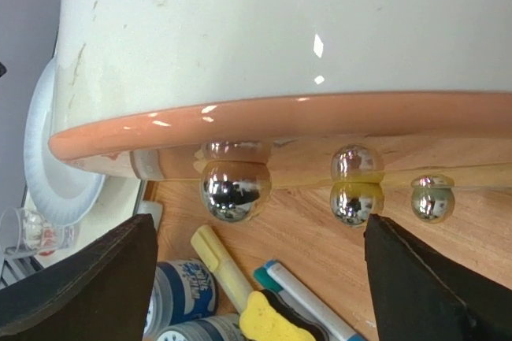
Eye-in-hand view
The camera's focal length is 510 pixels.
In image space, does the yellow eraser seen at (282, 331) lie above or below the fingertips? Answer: below
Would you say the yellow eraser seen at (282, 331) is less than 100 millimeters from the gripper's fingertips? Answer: no
